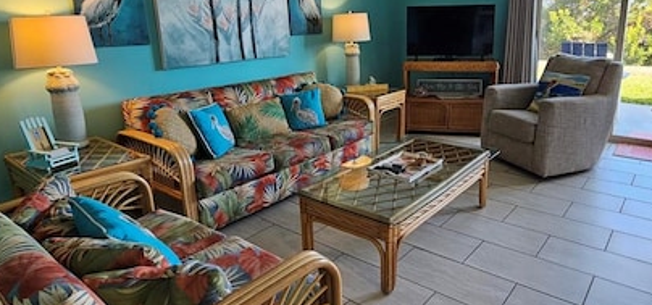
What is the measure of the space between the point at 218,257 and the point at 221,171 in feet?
3.22

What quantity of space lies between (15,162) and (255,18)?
192cm

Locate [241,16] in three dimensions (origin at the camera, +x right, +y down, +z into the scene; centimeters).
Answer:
(-67, -110, 345)

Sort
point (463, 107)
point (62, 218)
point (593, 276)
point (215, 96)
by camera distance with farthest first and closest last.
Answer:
point (463, 107) > point (215, 96) > point (593, 276) > point (62, 218)

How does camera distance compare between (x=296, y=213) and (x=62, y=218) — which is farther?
(x=296, y=213)

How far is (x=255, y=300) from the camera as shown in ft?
3.56

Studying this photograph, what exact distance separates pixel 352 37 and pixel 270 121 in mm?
1311

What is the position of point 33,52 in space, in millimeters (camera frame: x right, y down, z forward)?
(-1429, -503, 2229)

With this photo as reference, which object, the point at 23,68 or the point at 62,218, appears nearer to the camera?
the point at 62,218

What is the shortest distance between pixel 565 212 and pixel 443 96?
2095 millimetres

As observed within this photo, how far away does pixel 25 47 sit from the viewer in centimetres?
223

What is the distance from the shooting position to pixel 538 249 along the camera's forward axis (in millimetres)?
2265

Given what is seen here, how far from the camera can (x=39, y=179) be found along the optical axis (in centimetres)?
224

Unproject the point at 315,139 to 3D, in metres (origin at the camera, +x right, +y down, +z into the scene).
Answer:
(-0.06, -0.10, 3.07)

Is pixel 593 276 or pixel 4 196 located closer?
pixel 593 276

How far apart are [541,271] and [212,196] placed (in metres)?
1.81

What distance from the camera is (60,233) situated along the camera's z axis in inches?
56.0

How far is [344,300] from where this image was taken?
79.0 inches

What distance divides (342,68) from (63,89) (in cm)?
271

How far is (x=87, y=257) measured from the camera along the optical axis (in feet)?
3.86

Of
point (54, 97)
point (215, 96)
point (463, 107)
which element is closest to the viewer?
point (54, 97)

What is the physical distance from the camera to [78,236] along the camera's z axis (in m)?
1.41

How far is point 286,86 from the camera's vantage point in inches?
141
